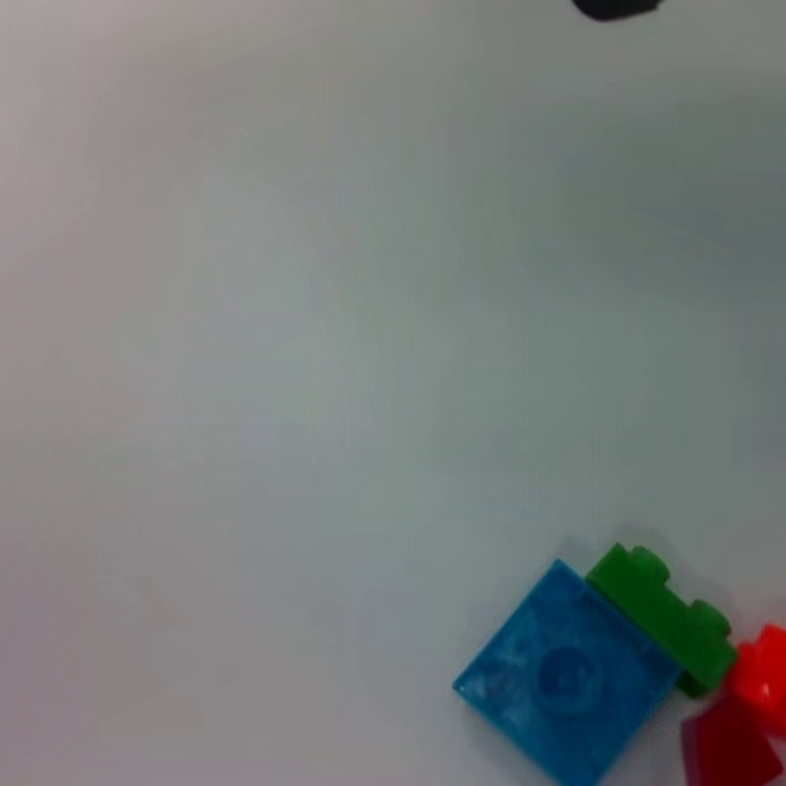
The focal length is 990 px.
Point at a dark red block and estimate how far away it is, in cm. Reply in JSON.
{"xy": [729, 755], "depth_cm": 18.9}
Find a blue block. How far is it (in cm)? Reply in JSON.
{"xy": [568, 693], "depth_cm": 18.9}
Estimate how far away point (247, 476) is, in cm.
21.0
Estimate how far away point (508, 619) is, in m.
0.20
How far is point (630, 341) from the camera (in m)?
0.23
